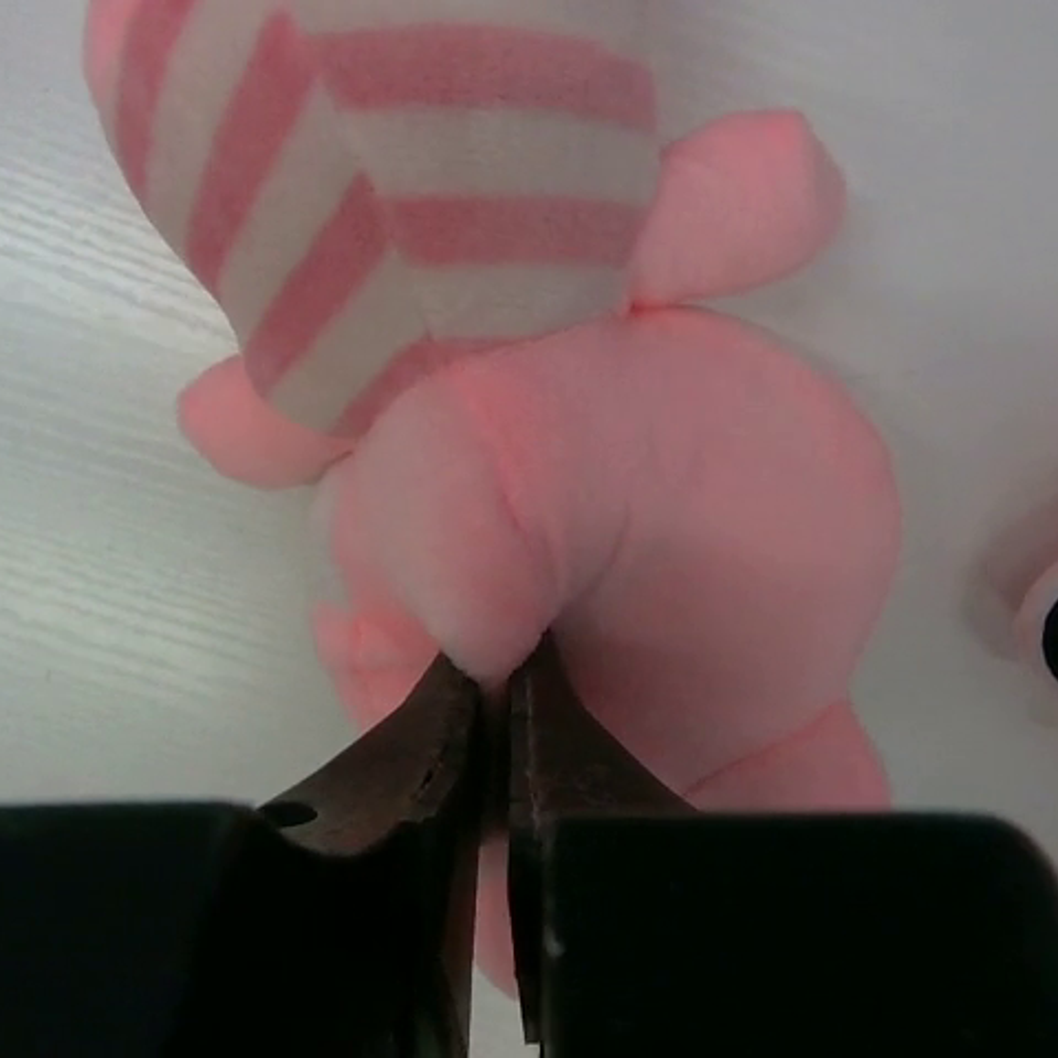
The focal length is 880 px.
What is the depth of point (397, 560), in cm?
13.2
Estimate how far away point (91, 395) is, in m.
0.187
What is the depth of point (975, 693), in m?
0.202
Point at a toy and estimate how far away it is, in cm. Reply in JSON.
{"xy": [444, 230], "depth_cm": 12.3}
